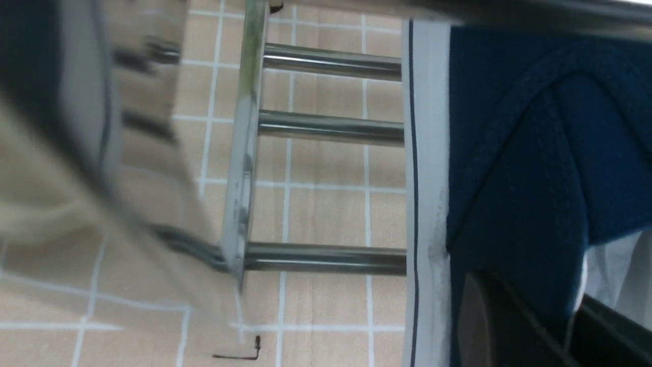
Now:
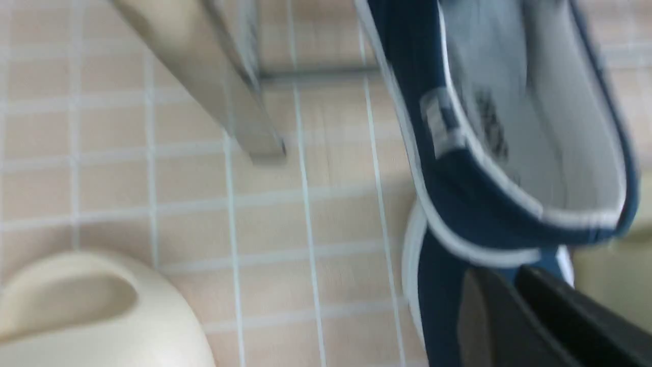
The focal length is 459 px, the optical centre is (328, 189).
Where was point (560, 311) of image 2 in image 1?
on the gripper
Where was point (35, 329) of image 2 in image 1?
out of view
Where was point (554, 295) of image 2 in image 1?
on the gripper
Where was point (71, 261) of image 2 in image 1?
out of view
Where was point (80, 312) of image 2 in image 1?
out of view
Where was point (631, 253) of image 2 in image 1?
out of view
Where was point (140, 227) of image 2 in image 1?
out of view
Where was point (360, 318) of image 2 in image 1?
out of view
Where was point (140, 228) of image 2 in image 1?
out of view
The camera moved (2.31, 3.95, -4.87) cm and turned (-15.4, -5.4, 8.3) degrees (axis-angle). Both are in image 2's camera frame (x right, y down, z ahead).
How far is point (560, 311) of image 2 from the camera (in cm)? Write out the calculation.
Same point in image 1: it moves with the camera, so can't triangulate
Depth ~ 9.6 cm
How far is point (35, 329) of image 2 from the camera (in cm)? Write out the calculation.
Same point in image 1: out of view, so can't triangulate
Depth ~ 26.5 cm
